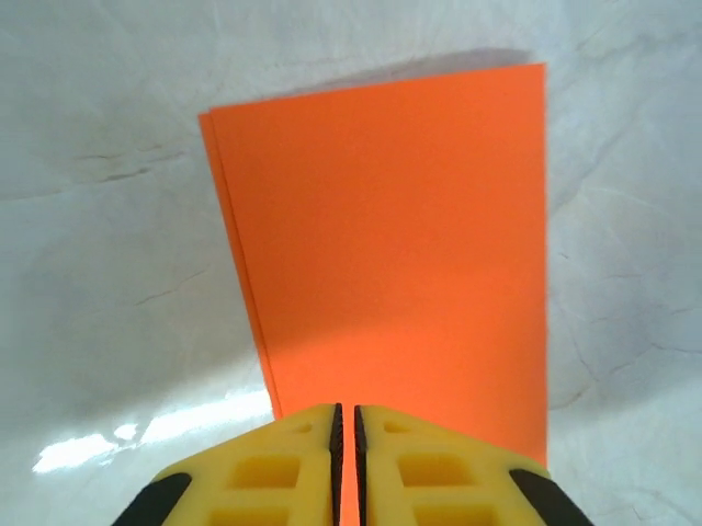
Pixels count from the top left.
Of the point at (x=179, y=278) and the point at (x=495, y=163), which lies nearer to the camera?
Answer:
the point at (x=179, y=278)
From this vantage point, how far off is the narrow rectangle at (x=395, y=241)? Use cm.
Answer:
11.8cm
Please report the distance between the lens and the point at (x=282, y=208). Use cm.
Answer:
10.3cm
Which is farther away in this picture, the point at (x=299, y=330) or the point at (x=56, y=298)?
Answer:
the point at (x=299, y=330)
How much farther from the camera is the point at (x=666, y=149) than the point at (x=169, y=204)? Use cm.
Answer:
6.6cm
